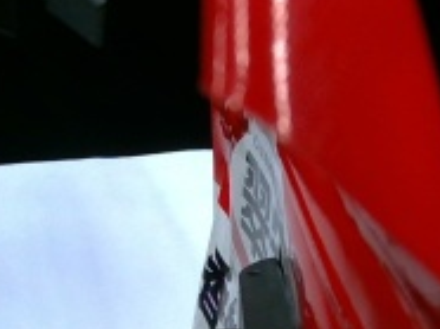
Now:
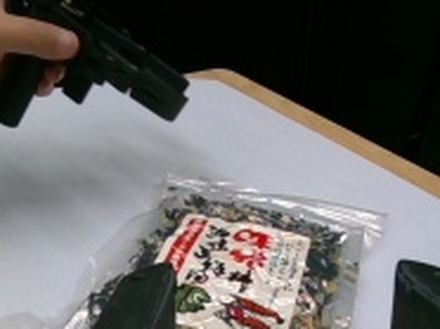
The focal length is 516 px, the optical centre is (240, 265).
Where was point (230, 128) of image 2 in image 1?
hidden
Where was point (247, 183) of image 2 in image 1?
hidden
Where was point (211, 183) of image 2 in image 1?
hidden
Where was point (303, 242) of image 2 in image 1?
out of view
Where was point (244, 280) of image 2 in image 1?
out of view
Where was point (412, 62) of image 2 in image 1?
out of view
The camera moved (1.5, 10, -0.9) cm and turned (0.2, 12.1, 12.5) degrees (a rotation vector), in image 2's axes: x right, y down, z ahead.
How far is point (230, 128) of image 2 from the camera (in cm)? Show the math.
In image 1: hidden, so can't triangulate
Estimated depth ≈ 56.7 cm
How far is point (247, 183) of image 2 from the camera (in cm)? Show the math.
In image 1: hidden, so can't triangulate
Estimated depth ≈ 47.8 cm
